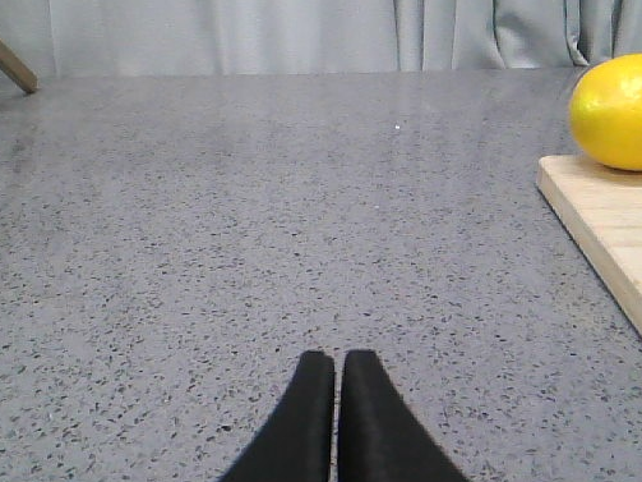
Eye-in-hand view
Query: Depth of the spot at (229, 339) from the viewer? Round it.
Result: Around 27 centimeters.
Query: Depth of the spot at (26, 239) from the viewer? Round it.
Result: Around 35 centimeters.
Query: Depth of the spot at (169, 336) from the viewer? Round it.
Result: Around 27 centimeters.
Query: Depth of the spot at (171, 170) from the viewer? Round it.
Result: Around 44 centimeters.
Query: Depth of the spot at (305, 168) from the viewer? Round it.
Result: Around 44 centimeters.
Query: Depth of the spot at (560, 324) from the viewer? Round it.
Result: Around 27 centimeters.
